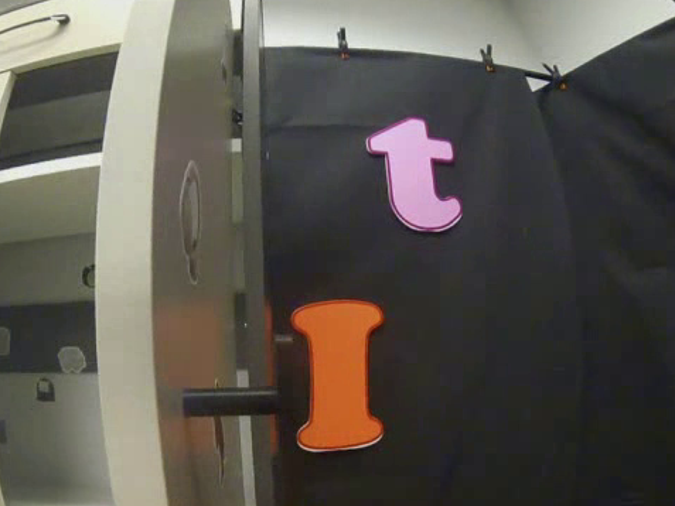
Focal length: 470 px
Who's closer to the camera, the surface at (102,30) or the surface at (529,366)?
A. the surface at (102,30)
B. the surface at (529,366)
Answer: A. the surface at (102,30)
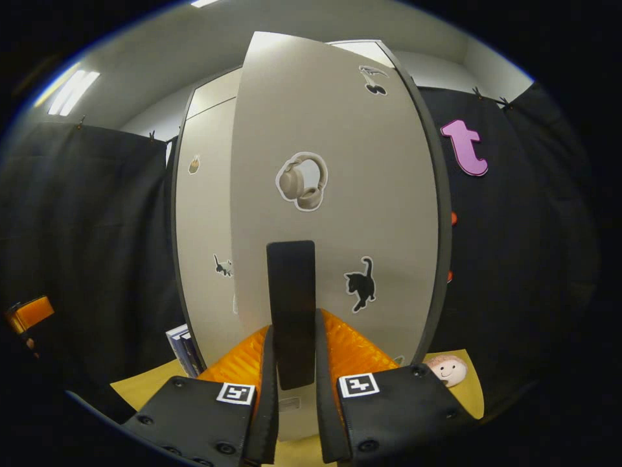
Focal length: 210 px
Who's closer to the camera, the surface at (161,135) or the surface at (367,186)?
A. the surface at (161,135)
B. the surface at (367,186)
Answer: B. the surface at (367,186)
